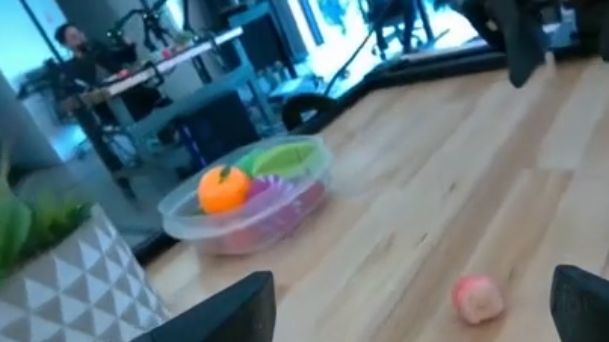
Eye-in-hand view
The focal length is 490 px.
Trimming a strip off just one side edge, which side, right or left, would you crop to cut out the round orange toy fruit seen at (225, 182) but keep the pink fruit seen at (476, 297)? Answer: Left.
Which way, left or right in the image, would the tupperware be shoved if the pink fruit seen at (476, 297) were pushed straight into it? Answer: Left.
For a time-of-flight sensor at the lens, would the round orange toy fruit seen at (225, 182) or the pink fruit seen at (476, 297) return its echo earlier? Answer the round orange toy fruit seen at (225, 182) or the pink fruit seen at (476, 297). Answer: The pink fruit.
